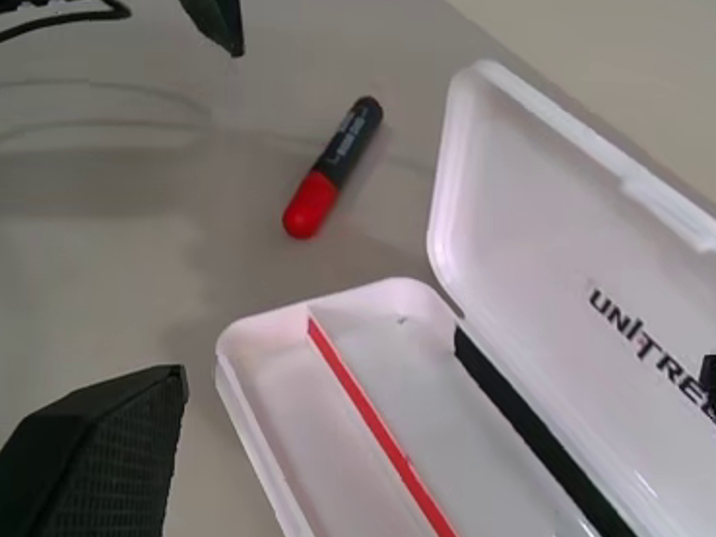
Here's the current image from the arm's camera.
Tell me the distance from the viewpoint to the point at x=443, y=262. Use inches. Roughly is fine.
12 inches.

Guess how far the point at x=563, y=276 is from the lens. Use inches. Roughly is fine.
10 inches.

Tell me by how much the point at x=321, y=338 is farther from the camera than the point at x=2, y=524. Use inches. Roughly is fine.
10 inches.

how far away is the point at x=152, y=220 from the point at x=489, y=303
Use inches. Roughly is fine.
7 inches.

